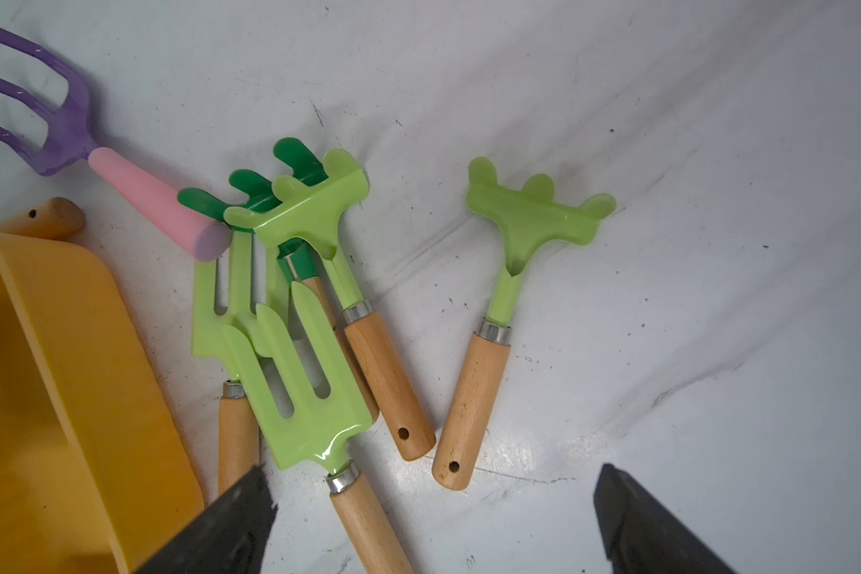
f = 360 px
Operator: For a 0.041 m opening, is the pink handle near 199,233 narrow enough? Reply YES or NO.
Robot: YES
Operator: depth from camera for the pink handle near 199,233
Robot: ~210 mm
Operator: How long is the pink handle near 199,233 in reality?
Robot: ~102 mm
